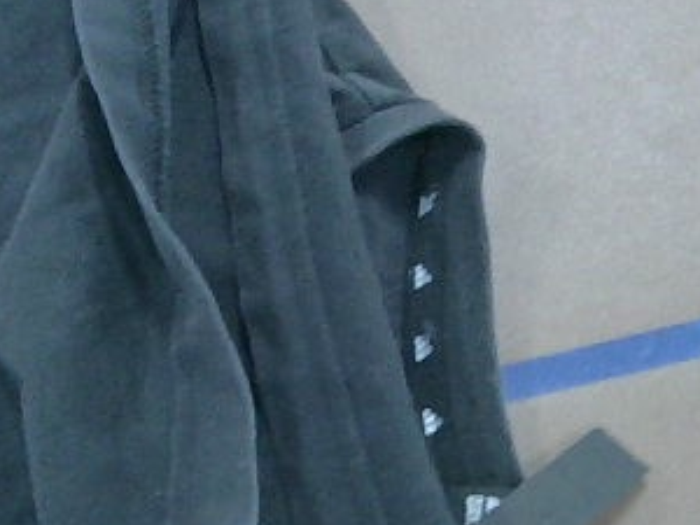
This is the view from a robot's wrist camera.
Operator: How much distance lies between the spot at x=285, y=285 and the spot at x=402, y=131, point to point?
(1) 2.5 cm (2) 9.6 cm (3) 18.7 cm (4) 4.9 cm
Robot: 4
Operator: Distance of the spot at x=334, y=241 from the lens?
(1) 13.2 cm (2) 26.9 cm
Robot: 2
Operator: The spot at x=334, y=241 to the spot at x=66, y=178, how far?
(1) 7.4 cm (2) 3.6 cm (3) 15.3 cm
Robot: 1
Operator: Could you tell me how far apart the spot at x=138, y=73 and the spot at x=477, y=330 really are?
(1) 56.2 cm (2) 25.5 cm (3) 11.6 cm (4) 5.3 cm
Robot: 3
